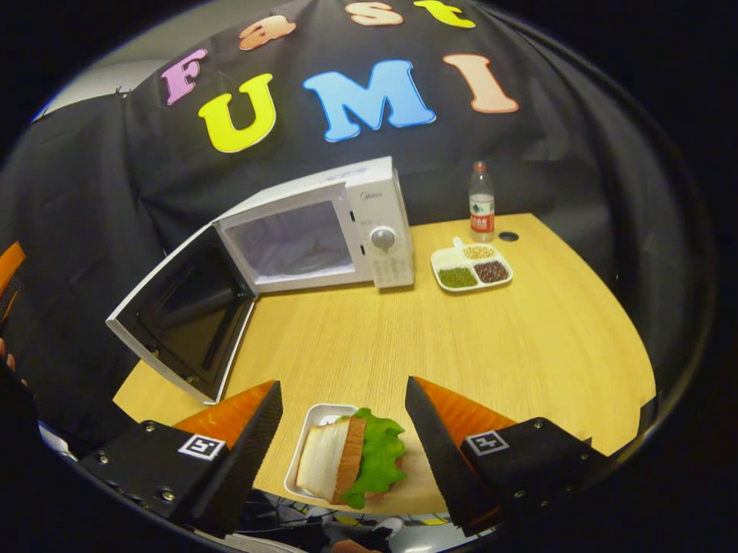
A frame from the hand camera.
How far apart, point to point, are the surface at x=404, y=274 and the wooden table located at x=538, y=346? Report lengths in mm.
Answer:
264 millimeters
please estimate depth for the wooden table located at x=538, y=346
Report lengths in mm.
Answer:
271 millimeters
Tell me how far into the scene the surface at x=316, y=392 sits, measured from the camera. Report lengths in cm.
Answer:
29.1 centimeters
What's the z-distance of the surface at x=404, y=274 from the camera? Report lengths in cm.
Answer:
43.7 centimeters
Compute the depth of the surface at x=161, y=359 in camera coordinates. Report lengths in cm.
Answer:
21.3 centimeters
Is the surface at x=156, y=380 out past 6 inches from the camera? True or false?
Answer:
True
